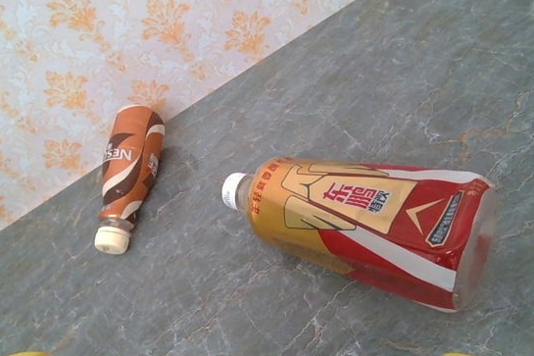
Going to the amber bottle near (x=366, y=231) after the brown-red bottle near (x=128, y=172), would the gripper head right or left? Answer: Right.
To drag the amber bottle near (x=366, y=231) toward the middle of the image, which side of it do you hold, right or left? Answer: Left.
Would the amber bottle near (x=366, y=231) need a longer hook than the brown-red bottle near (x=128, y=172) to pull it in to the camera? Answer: No.
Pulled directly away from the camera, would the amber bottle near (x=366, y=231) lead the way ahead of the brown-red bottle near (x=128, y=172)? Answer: No.
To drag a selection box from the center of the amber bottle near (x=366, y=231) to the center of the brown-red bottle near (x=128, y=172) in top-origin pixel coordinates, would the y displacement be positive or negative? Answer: Negative.
